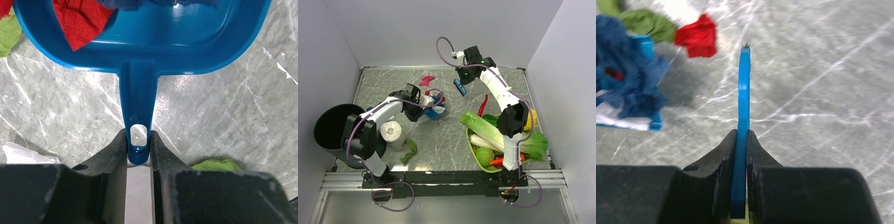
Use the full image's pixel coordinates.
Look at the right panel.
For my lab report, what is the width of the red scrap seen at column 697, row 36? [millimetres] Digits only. 66
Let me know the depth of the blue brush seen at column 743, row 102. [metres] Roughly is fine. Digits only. 0.14
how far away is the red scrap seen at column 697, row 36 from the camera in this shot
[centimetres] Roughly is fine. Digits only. 29
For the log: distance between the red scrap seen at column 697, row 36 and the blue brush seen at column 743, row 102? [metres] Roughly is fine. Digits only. 0.20
